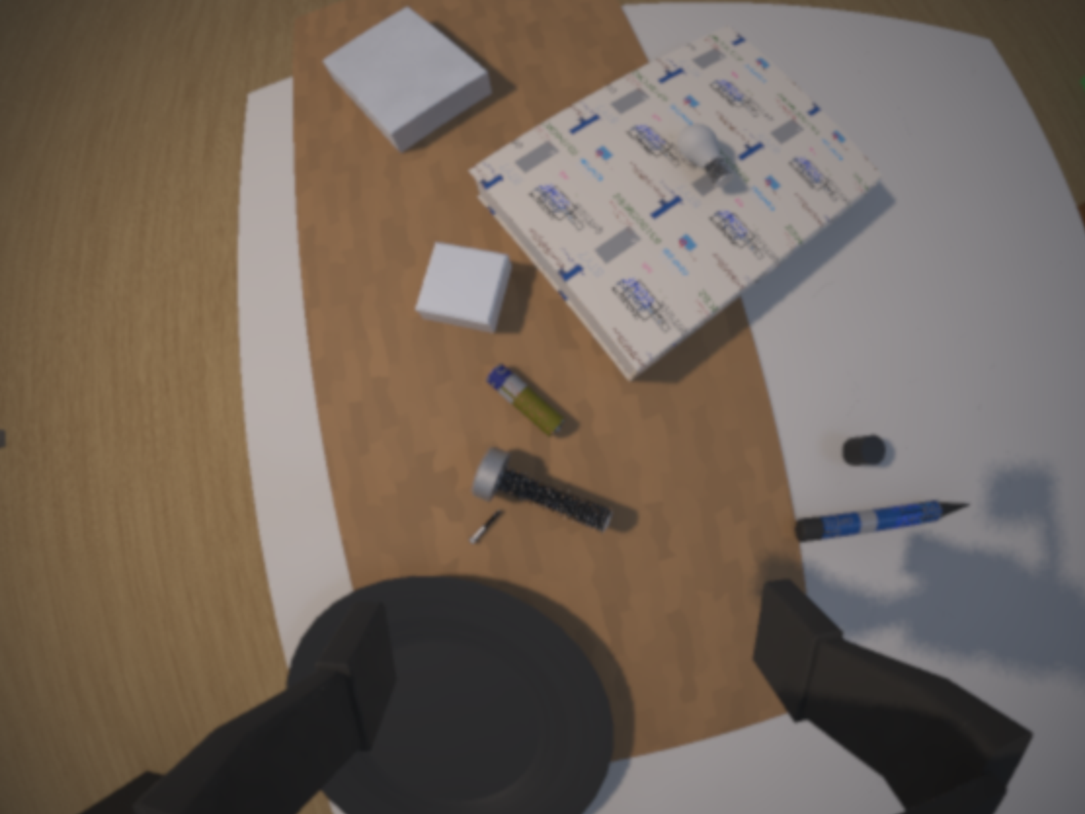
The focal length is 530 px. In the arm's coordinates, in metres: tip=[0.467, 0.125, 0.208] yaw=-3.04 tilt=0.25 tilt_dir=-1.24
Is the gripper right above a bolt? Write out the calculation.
Bolt: at (529, 490)
Where the gripper would land: (570, 541)
Gap right in the picture ≈ -0.022 m
Gap up in the picture ≈ 0.031 m
Picture right, in the arm's axes = (cos(yaw), sin(yaw)) = (cos(-3.04), sin(-3.04)) = (-0.995, -0.101)
Picture up, in the arm's axes = (-sin(yaw), cos(yaw)) = (0.101, -0.995)
Move = gap right × picture right + gap up × picture up = -0.022 × (-0.995, -0.101) + 0.031 × (0.101, -0.995) = (0.025, -0.029) m
Goal = tip + move = (0.467, 0.125) + (0.025, -0.029) = (0.492, 0.096) m
Distance to move = √(0.025² + (-0.029)²) = 0.038 m
Lined up (within 0.02 m)? 0.038 ≥ 0.02, so no
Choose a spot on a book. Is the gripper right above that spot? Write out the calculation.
Book: at (664, 205)
Where the gripper would land: (570, 541)
Gap right in the picture ≈ 0.064 m
Gap up in the picture ≈ 0.191 m
Picture right, in the arm's axes = (cos(yaw), sin(yaw)) = (cos(-3.04), sin(-3.04)) = (-0.995, -0.101)
Picture up, in the arm's axes = (-sin(yaw), cos(yaw)) = (0.101, -0.995)
Move = gap right × picture right + gap up × picture up = 0.064 × (-0.995, -0.101) + 0.191 × (0.101, -0.995) = (-0.044, -0.197) m
Goal = tip + move = (0.467, 0.125) + (-0.044, -0.197) = (0.423, -0.072) m
Distance to move = √((-0.044)² + (-0.197)²) = 0.202 m
Lined up (within 0.02 m)? 0.202 ≥ 0.02, so no
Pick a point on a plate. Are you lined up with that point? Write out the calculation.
Plate: at (471, 723)
Where the gripper would land: (570, 541)
Gap right in the picture ≈ -0.065 m
Gap up in the picture ≈ -0.117 m
Picture right, in the arm's axes = (cos(yaw), sin(yaw)) = (cos(-3.04), sin(-3.04)) = (-0.995, -0.101)
Picture up, in the arm's axes = (-sin(yaw), cos(yaw)) = (0.101, -0.995)
Move = gap right × picture right + gap up × picture up = -0.065 × (-0.995, -0.101) + (-0.117) × (0.101, -0.995) = (0.053, 0.123) m
Goal = tip + move = (0.467, 0.125) + (0.053, 0.123) = (0.520, 0.248) m
Distance to move = √(0.053² + 0.123²) = 0.134 m
Lined up (within 0.02 m)? 0.134 ≥ 0.02, so no
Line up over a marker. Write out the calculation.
Marker: at (873, 520)
Where the gripper would land: (570, 541)
Gap right in the picture ≈ 0.191 m
Gap up in the picture ≈ -0.001 m
Picture right, in the arm's axes = (cos(yaw), sin(yaw)) = (cos(-3.04), sin(-3.04)) = (-0.995, -0.101)
Picture up, in the arm's axes = (-sin(yaw), cos(yaw)) = (0.101, -0.995)
Move = gap right × picture right + gap up × picture up = 0.191 × (-0.995, -0.101) + (-0.001) × (0.101, -0.995) = (-0.190, -0.018) m
Goal = tip + move = (0.467, 0.125) + (-0.190, -0.018) = (0.277, 0.107) m
Distance to move = √((-0.190)² + (-0.018)²) = 0.191 m
Lined up before the move (within 0.02 m)? 0.191 ≥ 0.02, so no
